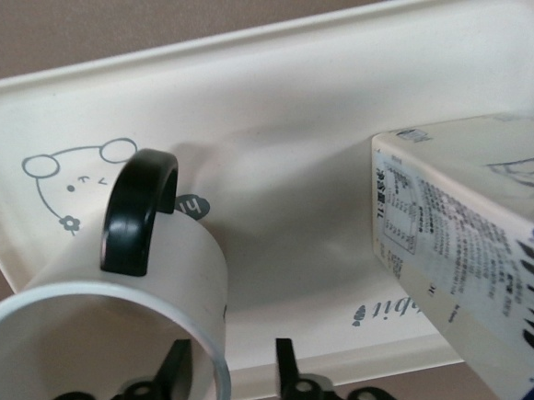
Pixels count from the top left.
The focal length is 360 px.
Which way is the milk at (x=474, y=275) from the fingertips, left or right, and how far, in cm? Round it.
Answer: 9 centimetres to the right, more or less.
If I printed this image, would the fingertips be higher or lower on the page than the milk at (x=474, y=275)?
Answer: The fingertips are lower in the image.
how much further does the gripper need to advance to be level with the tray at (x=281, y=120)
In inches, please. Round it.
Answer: I'd say 1 inch.
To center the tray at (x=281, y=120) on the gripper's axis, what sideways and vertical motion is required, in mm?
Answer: It's 23 millimetres to the right and 113 millimetres up in the gripper's frame.
